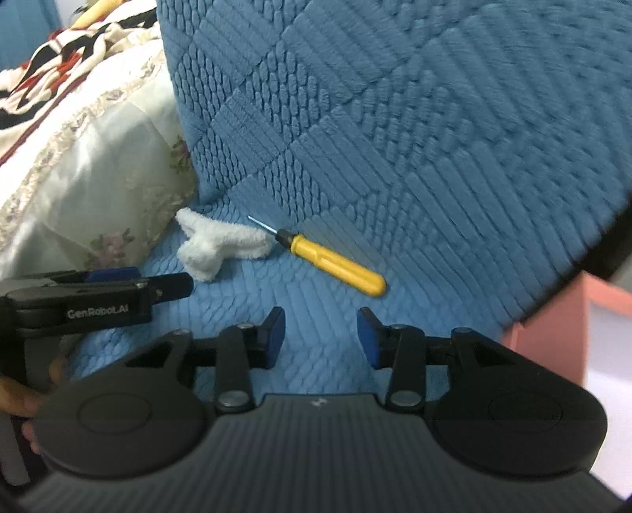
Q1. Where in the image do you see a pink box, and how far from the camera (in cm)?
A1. (553, 336), 12.7 cm

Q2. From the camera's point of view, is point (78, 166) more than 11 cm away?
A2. Yes.

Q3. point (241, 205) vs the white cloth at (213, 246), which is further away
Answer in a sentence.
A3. That would be point (241, 205).

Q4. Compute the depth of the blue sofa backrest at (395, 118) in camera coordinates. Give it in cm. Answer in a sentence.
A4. I'd estimate 16.7 cm.

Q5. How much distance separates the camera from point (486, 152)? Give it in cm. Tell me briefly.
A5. Somewhere near 14.6 cm.

